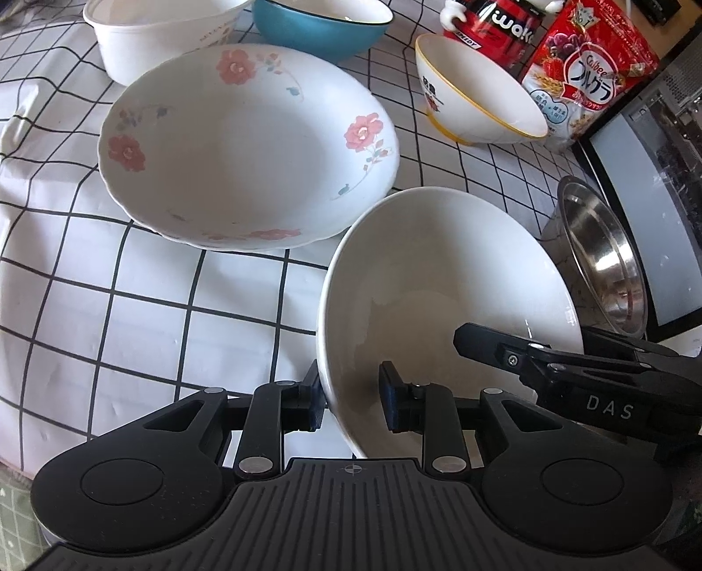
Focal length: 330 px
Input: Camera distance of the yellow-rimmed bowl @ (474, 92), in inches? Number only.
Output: 11.6
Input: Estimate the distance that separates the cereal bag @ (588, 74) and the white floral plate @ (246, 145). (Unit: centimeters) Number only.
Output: 42.9
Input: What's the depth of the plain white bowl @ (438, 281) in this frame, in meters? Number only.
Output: 0.186
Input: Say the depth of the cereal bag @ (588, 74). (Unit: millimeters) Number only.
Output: 273
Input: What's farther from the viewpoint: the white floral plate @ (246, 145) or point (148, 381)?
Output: white floral plate @ (246, 145)
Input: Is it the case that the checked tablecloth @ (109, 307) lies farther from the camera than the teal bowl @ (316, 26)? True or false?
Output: false
